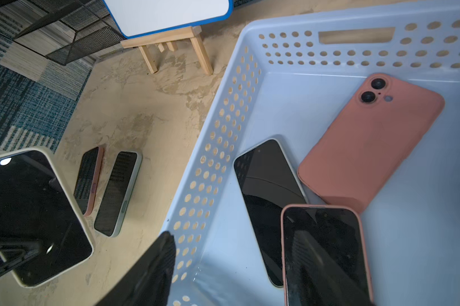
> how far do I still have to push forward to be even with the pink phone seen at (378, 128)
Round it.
around 13 cm
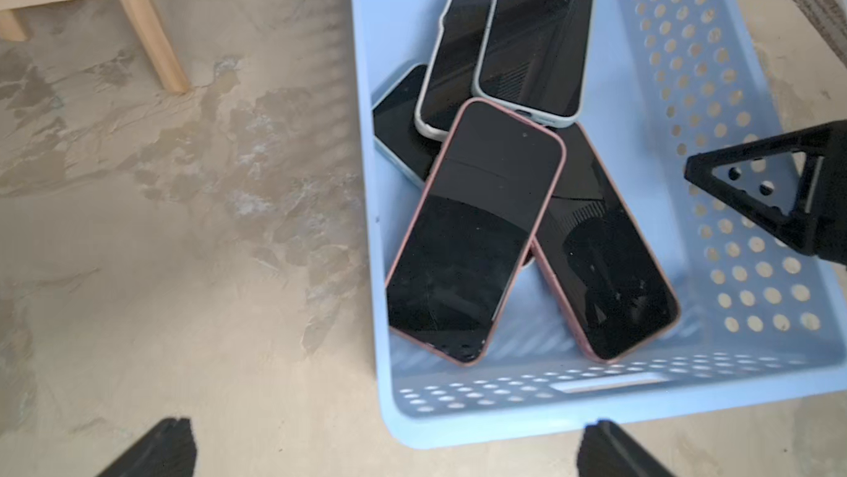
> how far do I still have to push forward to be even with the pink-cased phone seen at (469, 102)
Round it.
around 22 cm
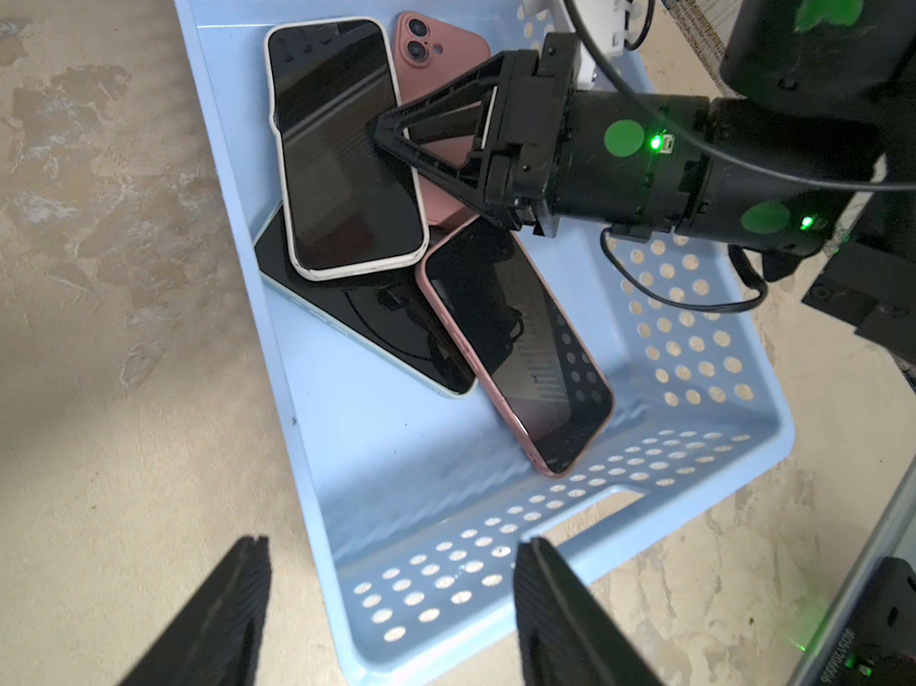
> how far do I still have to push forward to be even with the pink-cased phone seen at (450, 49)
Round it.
around 29 cm
